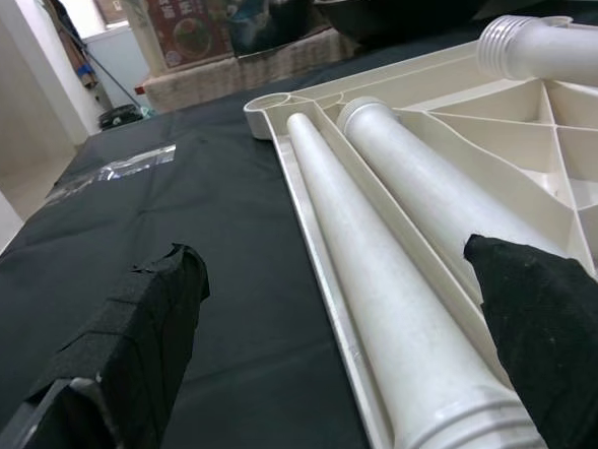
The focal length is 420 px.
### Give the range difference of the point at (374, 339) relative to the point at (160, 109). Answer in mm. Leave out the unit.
-885

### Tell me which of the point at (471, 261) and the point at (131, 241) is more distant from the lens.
point at (131, 241)

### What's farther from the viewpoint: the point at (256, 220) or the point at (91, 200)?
point at (91, 200)

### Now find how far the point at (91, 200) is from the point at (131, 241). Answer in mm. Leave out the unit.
125

